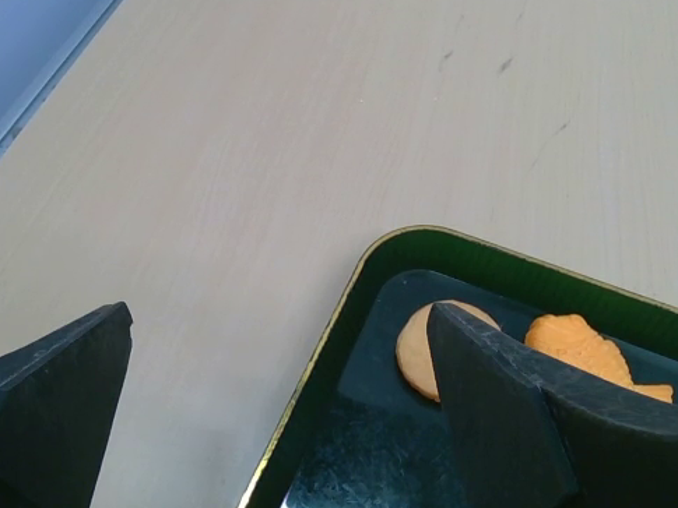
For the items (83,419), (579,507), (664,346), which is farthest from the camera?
(664,346)

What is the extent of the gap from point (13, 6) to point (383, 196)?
0.871ft

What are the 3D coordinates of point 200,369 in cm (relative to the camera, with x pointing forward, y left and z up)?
(21.7, 5.6, -4.7)

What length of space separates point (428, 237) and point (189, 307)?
10.6 cm

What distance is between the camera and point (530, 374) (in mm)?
95

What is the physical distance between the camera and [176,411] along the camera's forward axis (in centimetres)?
20.8

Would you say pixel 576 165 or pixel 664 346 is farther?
pixel 576 165

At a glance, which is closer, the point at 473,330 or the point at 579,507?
the point at 579,507

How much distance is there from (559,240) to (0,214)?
266 millimetres

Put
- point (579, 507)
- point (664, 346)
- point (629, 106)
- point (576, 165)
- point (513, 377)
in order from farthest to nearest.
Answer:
point (629, 106) → point (576, 165) → point (664, 346) → point (513, 377) → point (579, 507)

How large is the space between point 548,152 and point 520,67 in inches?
2.55

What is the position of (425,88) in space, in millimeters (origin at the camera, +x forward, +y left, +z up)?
(306, -48, 92)

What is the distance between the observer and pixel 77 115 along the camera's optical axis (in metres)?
0.292

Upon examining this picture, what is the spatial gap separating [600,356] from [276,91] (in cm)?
20.8

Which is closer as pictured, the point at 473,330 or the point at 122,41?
the point at 473,330

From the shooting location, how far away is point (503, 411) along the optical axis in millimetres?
100

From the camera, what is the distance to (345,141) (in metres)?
0.284

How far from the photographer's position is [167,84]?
306 millimetres

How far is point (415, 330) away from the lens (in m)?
0.216

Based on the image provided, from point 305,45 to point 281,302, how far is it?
172mm

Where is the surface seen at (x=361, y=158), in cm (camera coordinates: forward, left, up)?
(27.9, -1.1, 4.8)

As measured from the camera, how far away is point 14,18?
32.9cm

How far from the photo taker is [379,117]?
0.964 feet
